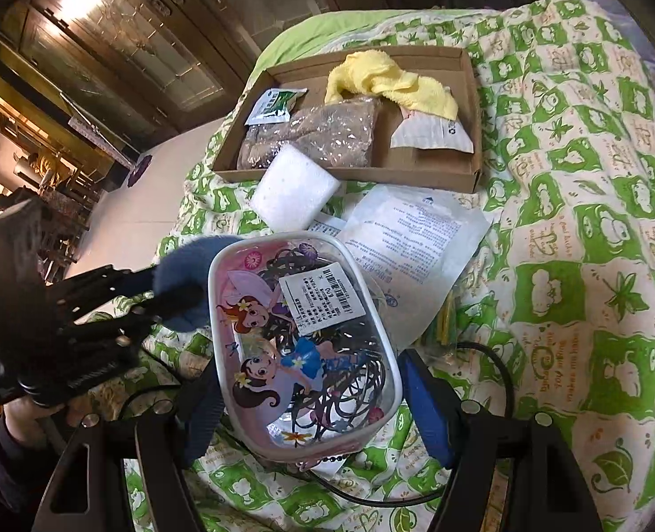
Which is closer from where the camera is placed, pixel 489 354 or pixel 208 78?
pixel 489 354

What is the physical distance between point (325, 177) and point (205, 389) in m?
0.196

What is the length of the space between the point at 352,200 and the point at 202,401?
223mm

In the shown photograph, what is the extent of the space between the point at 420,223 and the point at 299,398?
163 millimetres

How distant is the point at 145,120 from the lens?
1.556 m

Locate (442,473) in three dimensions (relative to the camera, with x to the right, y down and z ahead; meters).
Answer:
(0.066, 0.114, 0.110)

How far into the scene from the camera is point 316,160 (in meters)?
0.269

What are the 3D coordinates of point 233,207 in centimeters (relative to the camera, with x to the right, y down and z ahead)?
(-11.4, -7.3, 31.7)

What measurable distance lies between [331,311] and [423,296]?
0.308 ft

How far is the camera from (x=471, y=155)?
21.7cm

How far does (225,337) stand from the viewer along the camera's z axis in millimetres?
99

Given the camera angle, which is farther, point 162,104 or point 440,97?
point 162,104

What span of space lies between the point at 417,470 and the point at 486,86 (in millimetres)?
385

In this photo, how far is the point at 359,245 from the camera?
21.7 cm

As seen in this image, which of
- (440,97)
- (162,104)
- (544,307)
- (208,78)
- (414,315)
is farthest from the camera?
(162,104)

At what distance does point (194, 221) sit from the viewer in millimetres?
313

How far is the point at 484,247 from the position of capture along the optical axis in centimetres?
18.7

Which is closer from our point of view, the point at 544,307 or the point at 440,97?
the point at 544,307

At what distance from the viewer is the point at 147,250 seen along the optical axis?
123.1cm

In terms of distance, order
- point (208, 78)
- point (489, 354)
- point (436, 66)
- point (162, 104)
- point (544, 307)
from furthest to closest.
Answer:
1. point (162, 104)
2. point (208, 78)
3. point (436, 66)
4. point (489, 354)
5. point (544, 307)

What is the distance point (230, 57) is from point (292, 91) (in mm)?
1143

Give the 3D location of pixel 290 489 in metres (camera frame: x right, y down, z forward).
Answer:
(-0.027, 0.172, 0.157)

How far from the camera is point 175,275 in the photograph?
0.154m
